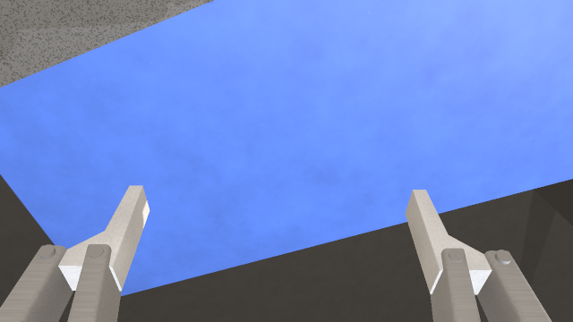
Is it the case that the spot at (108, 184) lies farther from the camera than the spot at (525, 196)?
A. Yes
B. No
B
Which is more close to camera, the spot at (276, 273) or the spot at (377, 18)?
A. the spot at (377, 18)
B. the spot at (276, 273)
A
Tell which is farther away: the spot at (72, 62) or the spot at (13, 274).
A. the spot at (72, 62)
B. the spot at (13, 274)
B
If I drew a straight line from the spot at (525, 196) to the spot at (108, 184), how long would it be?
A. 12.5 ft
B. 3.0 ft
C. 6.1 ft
C
